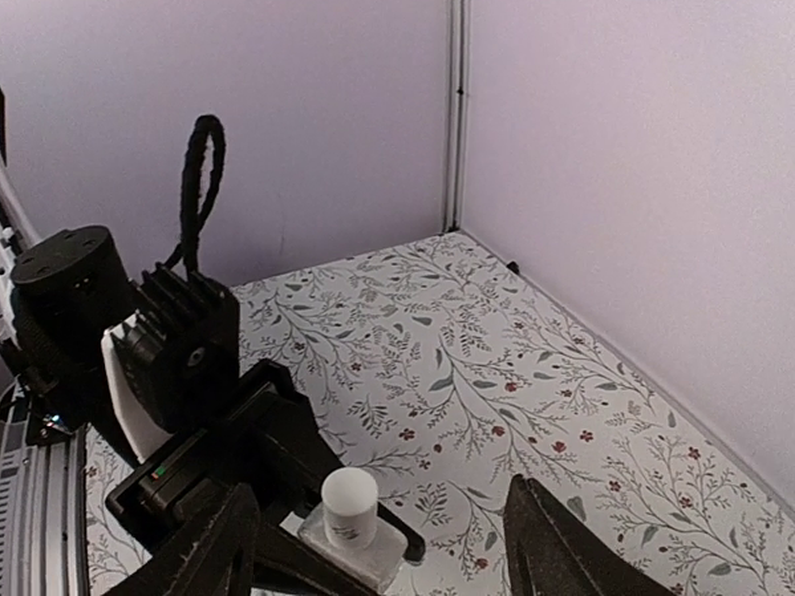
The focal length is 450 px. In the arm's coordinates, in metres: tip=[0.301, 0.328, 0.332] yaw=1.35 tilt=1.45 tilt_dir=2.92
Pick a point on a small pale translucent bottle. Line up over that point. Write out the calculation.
Small pale translucent bottle: at (341, 528)
Going straight down, the gripper lands at: (380, 588)
Offset right in the image ≈ -0.010 m
Offset up in the image ≈ 0.009 m
Image right, in the arm's axes = (cos(yaw), sin(yaw)) = (cos(1.35), sin(1.35)) = (0.219, 0.976)
Image up, in the arm's axes = (-sin(yaw), cos(yaw)) = (-0.976, 0.219)
Move = offset right · image right + offset up · image up = -0.010 · (0.219, 0.976) + 0.009 · (-0.976, 0.219) = (-0.011, -0.008) m
Target = tip + move = (0.301, 0.328) + (-0.011, -0.008) = (0.290, 0.320) m
Distance to move = √((-0.011)² + (-0.008)²) = 0.014 m
Lined up before the move (within 0.02 m)? 0.014 < 0.02, so yes
